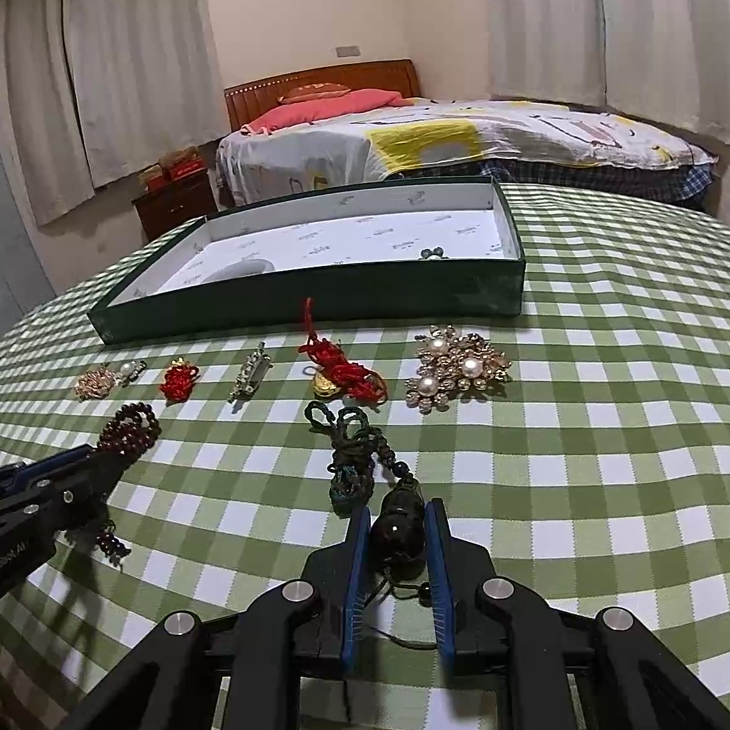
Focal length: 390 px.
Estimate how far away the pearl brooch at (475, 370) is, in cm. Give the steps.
Physical size ≈ 4.3 cm
Endpoints: (416, 370), (508, 370)
Size in pixels = 508 − 416 = 92 px
Distance = focal length × physical size / size in pixels = 390 × 4.3 / 92 = 18.2 cm
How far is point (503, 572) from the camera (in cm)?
11.5
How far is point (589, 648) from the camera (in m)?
0.060
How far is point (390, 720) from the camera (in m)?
0.087
